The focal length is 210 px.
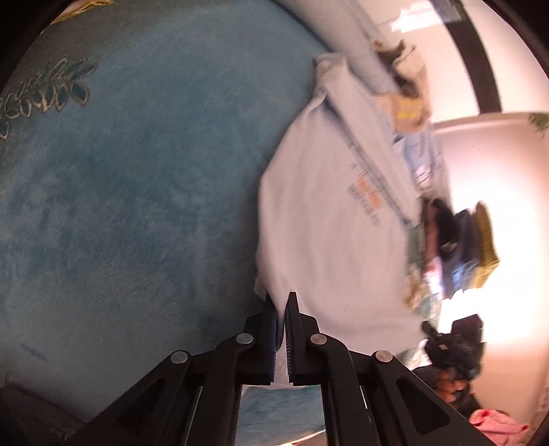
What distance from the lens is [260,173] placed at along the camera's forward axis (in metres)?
0.17

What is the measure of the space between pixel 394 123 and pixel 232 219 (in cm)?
43.2

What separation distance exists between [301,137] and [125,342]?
228 mm

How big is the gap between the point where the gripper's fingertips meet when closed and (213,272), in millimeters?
45

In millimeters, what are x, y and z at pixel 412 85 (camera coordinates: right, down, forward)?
(368, -420, 369)

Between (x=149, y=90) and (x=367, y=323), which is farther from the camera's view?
(x=367, y=323)

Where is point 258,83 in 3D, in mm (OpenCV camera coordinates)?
(-18, -158, 170)

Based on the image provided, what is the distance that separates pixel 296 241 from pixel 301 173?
65 millimetres

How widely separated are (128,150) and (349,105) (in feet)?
0.94

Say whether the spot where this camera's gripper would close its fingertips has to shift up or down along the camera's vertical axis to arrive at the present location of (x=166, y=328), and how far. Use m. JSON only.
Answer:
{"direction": "down", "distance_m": 0.022}

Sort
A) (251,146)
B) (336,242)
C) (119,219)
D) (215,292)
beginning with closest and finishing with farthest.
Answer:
(119,219), (215,292), (251,146), (336,242)

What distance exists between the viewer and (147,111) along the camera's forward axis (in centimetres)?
10.5

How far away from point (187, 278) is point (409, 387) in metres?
0.13

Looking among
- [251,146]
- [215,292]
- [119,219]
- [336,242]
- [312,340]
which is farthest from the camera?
[336,242]

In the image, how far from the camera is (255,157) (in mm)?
165

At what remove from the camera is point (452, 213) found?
1.439 ft

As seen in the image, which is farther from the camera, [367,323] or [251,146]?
[367,323]

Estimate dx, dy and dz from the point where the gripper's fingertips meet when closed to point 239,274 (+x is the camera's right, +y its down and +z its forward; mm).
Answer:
(-27, -10, 21)

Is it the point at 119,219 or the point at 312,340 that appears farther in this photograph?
the point at 119,219

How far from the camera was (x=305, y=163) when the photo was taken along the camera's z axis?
0.20m

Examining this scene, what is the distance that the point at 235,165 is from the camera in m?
0.15

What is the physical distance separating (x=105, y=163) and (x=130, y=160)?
18 millimetres

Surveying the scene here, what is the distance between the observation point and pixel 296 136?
191 millimetres

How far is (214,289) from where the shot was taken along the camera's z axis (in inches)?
5.44

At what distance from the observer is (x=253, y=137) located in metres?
0.17

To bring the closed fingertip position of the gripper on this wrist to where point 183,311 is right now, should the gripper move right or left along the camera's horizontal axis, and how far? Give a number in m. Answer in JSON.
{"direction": "left", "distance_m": 0.060}

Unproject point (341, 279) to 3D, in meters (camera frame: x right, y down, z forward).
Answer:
(0.067, 0.041, 0.211)
